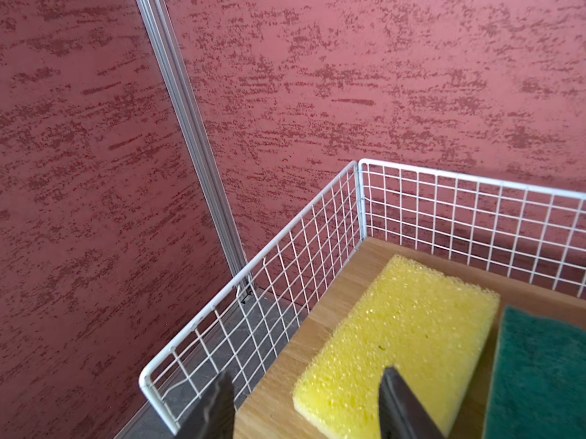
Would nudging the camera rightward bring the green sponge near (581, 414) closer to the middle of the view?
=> yes
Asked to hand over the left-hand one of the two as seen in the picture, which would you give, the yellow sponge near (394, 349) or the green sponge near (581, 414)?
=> the yellow sponge
